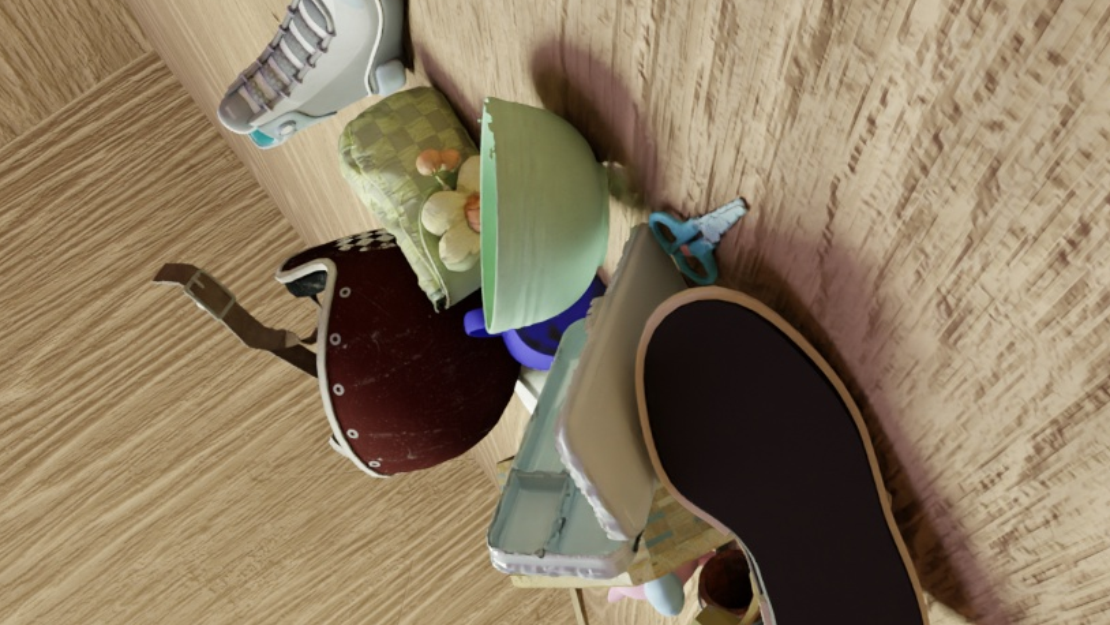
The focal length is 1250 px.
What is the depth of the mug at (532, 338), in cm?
101.1
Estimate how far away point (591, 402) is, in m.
0.704
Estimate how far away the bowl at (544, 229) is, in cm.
79.5
